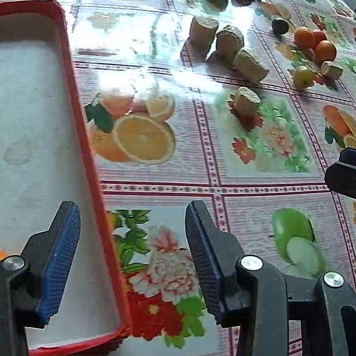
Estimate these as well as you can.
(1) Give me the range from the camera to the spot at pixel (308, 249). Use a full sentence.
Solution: The spot at pixel (308, 249) lies at roughly 20.6cm from the camera.
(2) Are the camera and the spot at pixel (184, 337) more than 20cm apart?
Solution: no
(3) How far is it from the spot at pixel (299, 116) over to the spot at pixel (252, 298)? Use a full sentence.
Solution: The spot at pixel (252, 298) lies at a distance from the spot at pixel (299, 116) of about 25.8cm.
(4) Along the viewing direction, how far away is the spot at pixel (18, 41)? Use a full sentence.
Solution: The image puts the spot at pixel (18, 41) at a depth of 22.6cm.
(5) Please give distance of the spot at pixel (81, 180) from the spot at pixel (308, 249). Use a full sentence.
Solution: Measured point to point, the spot at pixel (81, 180) and the spot at pixel (308, 249) are 17.7cm apart.
